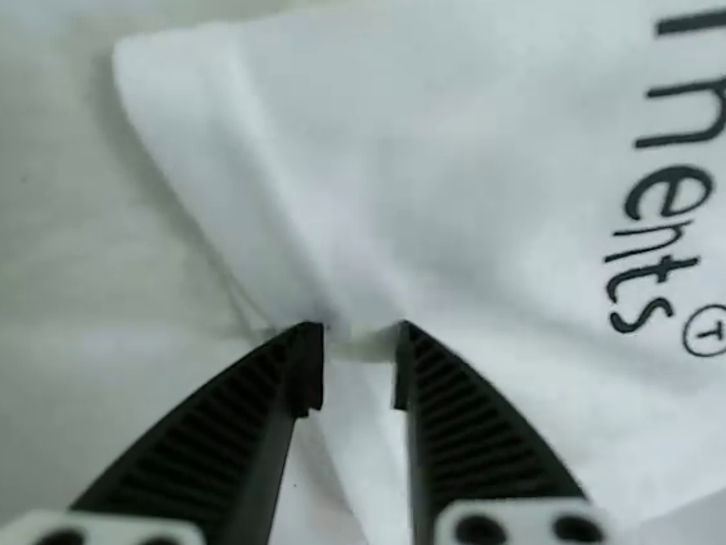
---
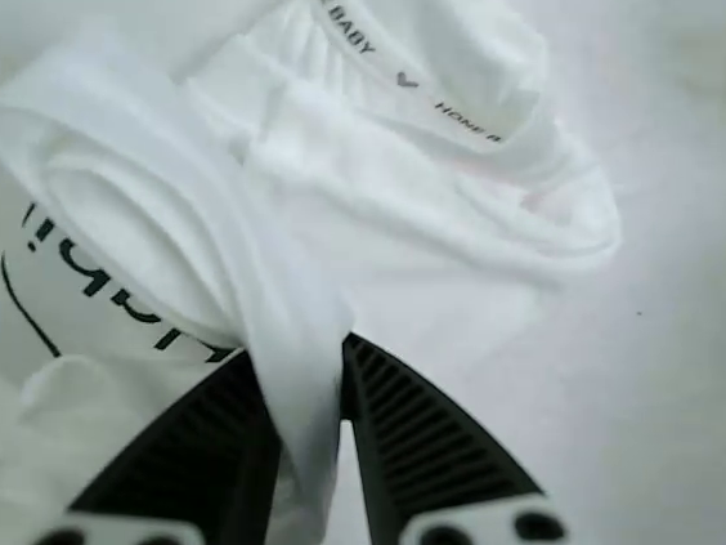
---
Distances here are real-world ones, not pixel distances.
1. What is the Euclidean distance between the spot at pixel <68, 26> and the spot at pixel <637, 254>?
18.4 centimeters
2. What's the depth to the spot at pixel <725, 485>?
21.8 centimeters
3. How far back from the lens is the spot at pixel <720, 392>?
20.3 centimeters
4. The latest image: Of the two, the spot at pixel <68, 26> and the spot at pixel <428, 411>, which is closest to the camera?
the spot at pixel <428, 411>
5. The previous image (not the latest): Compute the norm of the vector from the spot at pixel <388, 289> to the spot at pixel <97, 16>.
7.7 centimeters
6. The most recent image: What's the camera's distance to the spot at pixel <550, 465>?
21.6 centimeters
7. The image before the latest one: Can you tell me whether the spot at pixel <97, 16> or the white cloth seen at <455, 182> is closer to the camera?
the spot at pixel <97, 16>
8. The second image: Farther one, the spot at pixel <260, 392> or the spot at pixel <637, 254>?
the spot at pixel <637, 254>
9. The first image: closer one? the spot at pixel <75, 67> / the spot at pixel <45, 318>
the spot at pixel <75, 67>
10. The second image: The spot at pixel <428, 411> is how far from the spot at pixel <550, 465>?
11.6 centimeters
